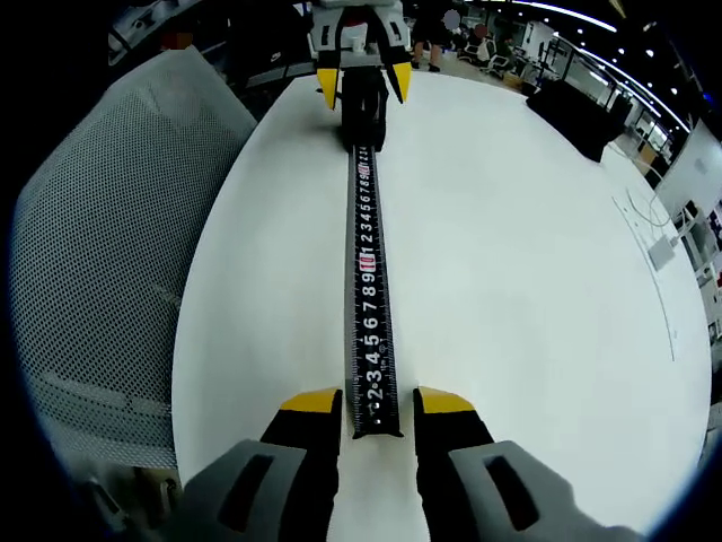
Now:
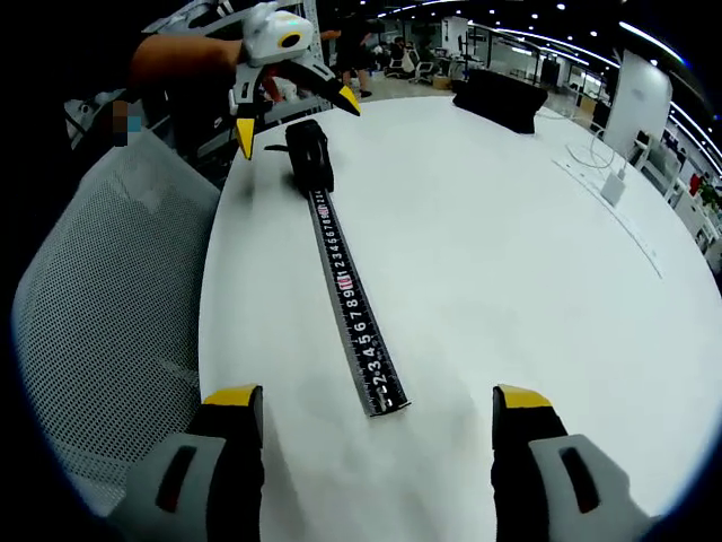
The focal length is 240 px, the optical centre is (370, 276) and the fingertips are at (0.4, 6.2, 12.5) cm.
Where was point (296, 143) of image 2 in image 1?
[352, 90]
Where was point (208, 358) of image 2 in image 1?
[194, 294]
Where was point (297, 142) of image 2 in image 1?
[353, 89]
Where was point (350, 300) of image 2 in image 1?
[367, 287]
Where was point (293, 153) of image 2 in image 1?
[347, 100]
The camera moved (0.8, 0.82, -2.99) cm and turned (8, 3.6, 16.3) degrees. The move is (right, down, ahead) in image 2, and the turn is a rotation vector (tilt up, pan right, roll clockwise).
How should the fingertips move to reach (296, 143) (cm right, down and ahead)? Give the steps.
Match in image 1: (352, 90)
Lens distortion: too large to triangulate
Estimated depth ≈ 23.2 cm
Right of the camera ≈ -8.4 cm
Down from the camera ≈ -15.0 cm
From the fingertips = (right, down, depth) − fingertips = (-8.4, -15.0, 23.2) − (0.4, 6.2, 12.5) = (-8.8, -21.2, 10.7) cm
Is that point where the fingertips would close? no
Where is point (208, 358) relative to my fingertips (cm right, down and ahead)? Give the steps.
Match in image 1: (194, 294)
Lens distortion: too large to triangulate
Estimated depth ≈ 16.6 cm
Right of the camera ≈ -14.2 cm
Down from the camera ≈ 7.2 cm
From the fingertips = (right, down, depth) − fingertips = (-14.2, 7.2, 16.6) − (0.4, 6.2, 12.5) = (-14.6, 1.0, 4.1) cm
Is that point where the fingertips would close? no
